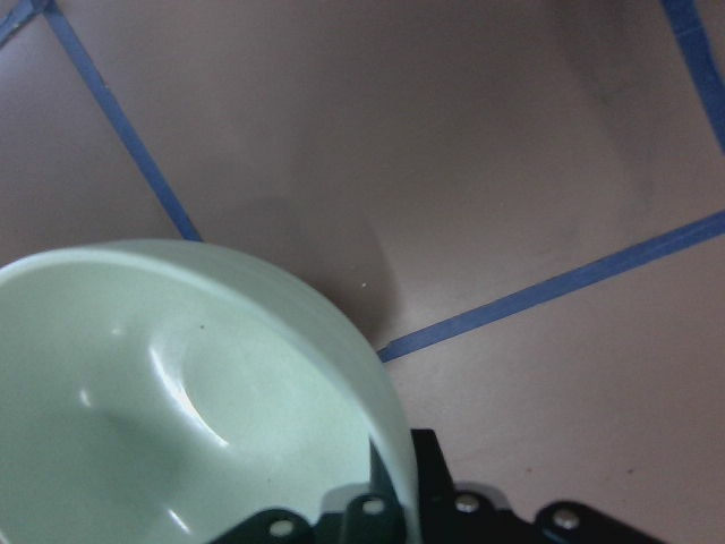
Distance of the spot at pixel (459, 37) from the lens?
22.2cm
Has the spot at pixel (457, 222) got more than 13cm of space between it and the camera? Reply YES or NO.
YES
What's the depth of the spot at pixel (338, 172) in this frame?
25.5cm
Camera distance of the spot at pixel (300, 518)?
10.9cm
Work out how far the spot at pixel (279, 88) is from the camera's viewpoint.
24.7cm
